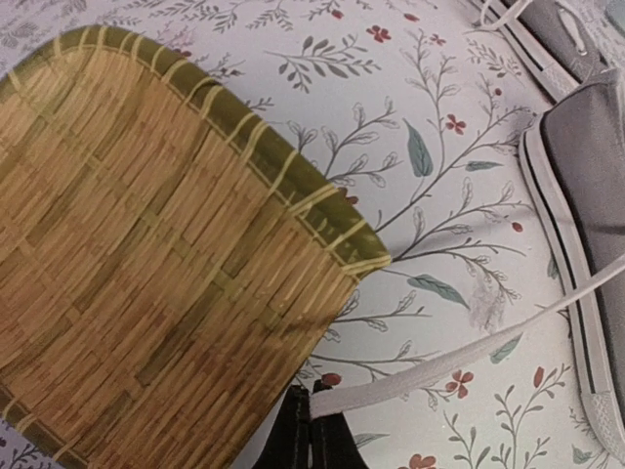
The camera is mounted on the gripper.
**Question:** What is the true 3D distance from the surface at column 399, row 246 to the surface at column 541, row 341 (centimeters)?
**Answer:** 10.1

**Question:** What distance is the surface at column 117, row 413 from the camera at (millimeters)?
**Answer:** 93

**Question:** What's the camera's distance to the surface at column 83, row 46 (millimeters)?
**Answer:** 126

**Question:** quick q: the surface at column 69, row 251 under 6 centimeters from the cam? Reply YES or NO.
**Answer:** NO.

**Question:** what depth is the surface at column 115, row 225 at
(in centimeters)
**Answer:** 12.7

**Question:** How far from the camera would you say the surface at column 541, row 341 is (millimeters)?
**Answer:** 145

